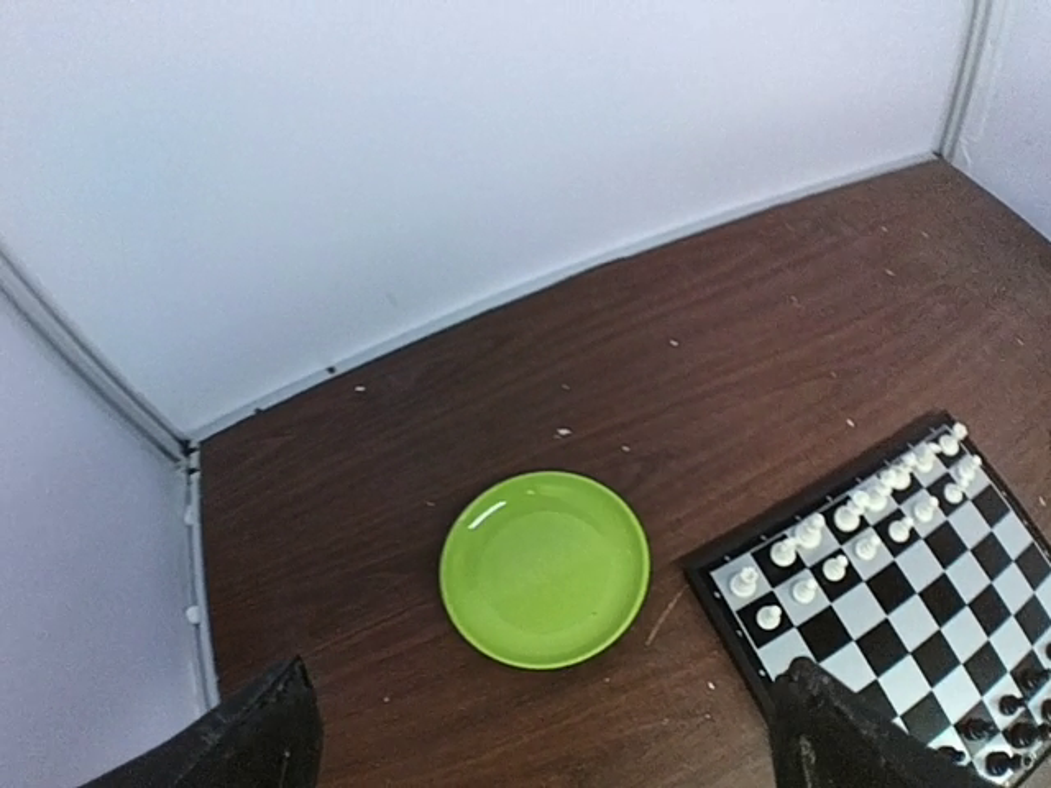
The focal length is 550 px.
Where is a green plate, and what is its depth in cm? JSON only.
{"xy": [546, 558], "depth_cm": 40.1}
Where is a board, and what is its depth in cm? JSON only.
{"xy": [931, 627], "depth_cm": 30.4}
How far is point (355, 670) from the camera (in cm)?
37.4
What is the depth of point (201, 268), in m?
0.43
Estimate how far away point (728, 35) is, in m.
0.45
